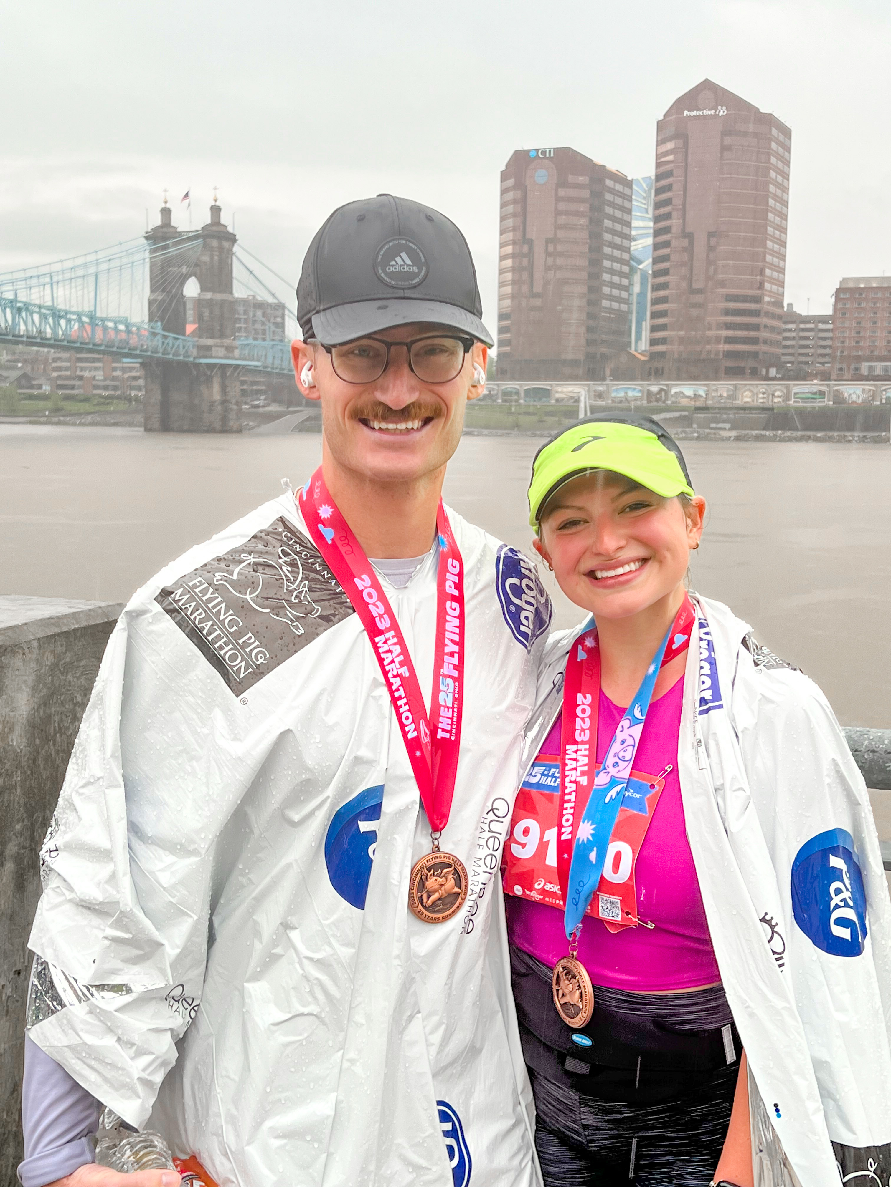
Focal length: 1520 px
The estimated distance from the race bib at <542, 844> to the red medal ribbon at <392, 648> is 0.27 m.
The estimated depth of the red medal ribbon at <392, 648> from the camera is 1.60 m.
The distance separating the blue medal ribbon at <606, 799> and the black eyeglasses at <420, 351> is roughly 0.51 m.
